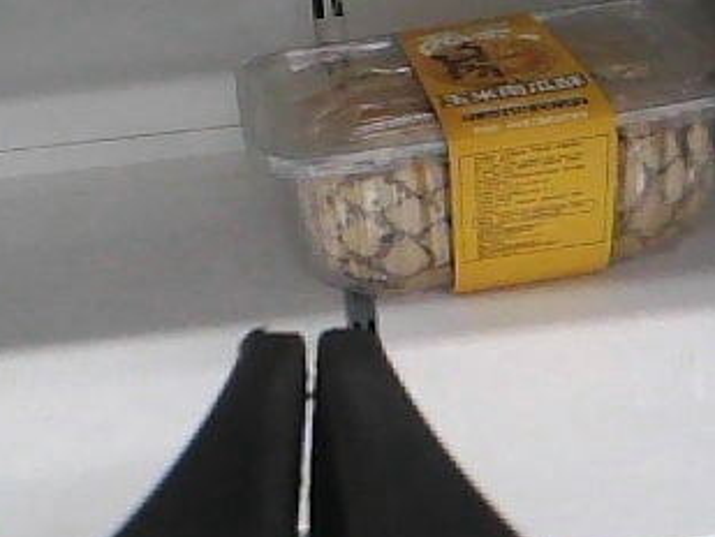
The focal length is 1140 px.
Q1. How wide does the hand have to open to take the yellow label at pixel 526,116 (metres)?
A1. 0.073 metres.

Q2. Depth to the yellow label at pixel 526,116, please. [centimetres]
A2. 49.4 centimetres.

